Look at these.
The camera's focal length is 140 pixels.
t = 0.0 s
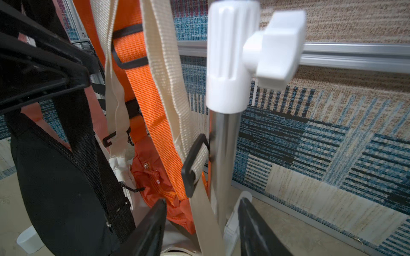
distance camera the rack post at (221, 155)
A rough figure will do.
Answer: 111 millimeters
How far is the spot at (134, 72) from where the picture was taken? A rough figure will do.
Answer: 128 millimeters
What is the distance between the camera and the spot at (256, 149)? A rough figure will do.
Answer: 419 millimeters
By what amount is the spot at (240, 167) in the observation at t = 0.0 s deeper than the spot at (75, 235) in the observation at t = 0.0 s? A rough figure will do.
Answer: 212 millimeters
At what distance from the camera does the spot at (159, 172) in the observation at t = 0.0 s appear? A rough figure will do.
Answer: 333 millimeters
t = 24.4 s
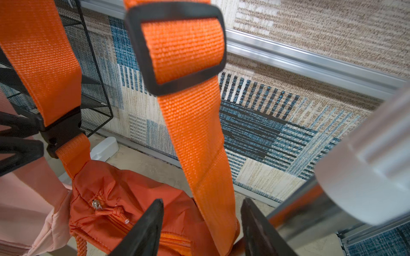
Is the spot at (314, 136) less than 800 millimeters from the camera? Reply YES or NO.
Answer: YES
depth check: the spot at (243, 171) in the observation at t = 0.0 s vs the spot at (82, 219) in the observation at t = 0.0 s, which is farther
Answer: The spot at (243, 171) in the observation at t = 0.0 s
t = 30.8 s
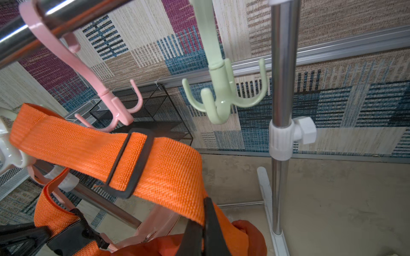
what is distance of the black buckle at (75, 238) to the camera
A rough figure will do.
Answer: 202 millimeters
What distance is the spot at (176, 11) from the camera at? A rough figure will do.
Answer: 395 millimeters
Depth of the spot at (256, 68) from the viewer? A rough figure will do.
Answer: 399 millimeters
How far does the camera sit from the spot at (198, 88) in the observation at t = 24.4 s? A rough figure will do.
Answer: 69 millimeters
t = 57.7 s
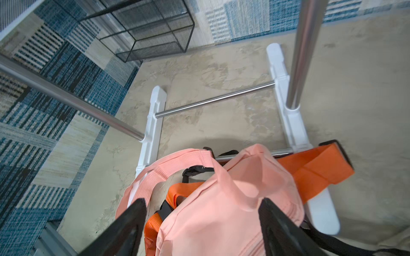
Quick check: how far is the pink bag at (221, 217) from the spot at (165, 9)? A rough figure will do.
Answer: 603 millimeters
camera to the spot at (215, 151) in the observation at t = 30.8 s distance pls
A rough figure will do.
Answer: 721 millimeters
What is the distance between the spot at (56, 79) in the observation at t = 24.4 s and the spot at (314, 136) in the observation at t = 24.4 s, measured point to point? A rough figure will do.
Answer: 450 millimeters
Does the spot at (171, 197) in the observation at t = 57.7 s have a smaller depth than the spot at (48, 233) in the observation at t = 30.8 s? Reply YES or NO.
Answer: NO
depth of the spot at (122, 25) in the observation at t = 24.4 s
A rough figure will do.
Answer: 337 millimeters
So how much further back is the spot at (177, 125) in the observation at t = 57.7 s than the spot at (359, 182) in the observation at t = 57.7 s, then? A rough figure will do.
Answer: 221 millimeters
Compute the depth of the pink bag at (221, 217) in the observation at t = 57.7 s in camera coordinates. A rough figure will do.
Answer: 240 millimeters
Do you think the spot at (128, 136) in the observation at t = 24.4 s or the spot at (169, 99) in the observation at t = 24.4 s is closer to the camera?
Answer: The spot at (169, 99) in the observation at t = 24.4 s
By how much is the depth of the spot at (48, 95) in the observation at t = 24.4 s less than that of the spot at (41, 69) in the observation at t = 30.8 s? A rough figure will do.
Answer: 409 millimeters
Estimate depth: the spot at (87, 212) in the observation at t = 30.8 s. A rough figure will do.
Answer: 669 millimeters
